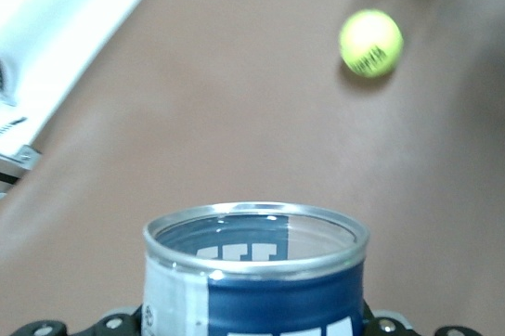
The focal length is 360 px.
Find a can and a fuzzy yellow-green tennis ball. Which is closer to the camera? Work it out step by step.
Can: at (253, 297), depth ≈ 8.6 cm
Fuzzy yellow-green tennis ball: at (370, 39), depth ≈ 38.8 cm
Depths: 8.6 < 38.8
Answer: can
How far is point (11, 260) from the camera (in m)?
0.430
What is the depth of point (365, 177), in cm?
40.4
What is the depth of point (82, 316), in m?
0.401
